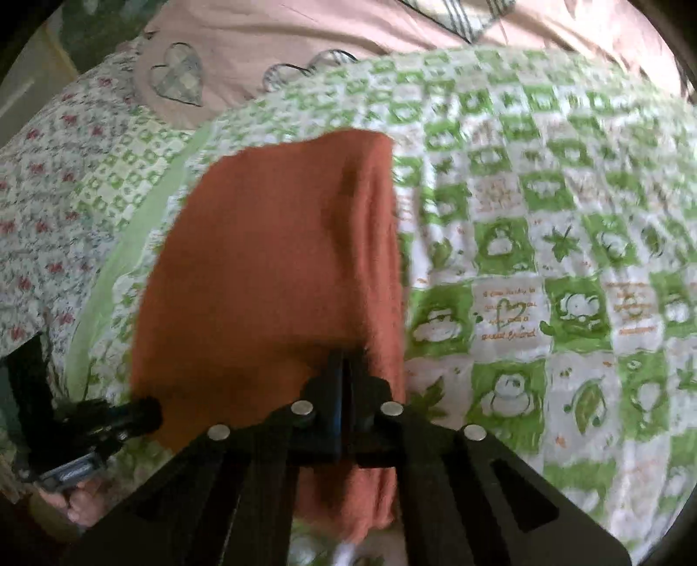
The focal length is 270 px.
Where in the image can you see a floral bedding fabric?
(47,183)

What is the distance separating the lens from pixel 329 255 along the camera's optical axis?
0.506ft

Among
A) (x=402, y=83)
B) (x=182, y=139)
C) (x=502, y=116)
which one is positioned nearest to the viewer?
(x=502, y=116)

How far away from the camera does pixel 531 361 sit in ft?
0.330

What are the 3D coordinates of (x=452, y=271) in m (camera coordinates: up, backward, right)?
(0.009, -0.155, 0.065)

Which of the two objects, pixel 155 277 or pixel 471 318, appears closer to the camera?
pixel 471 318

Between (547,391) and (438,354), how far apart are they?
0.061 metres

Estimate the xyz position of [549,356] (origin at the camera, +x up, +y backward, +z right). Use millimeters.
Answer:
(-33, -96, 96)

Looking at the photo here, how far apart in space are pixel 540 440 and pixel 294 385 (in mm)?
118

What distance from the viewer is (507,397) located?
0.321ft

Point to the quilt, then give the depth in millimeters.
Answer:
(544, 261), 123 millimeters

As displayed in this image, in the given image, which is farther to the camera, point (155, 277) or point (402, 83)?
point (402, 83)

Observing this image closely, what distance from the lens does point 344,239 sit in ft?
0.506

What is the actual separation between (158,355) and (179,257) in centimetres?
9.0

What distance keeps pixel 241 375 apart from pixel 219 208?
16.4cm

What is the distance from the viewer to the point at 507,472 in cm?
4.9

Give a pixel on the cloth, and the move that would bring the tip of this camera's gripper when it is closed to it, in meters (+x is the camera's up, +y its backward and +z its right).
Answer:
(270, 261), offset (0.053, -0.038, -0.049)

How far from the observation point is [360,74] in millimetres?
318

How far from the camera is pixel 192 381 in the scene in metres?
0.146

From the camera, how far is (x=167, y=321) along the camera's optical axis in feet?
0.579
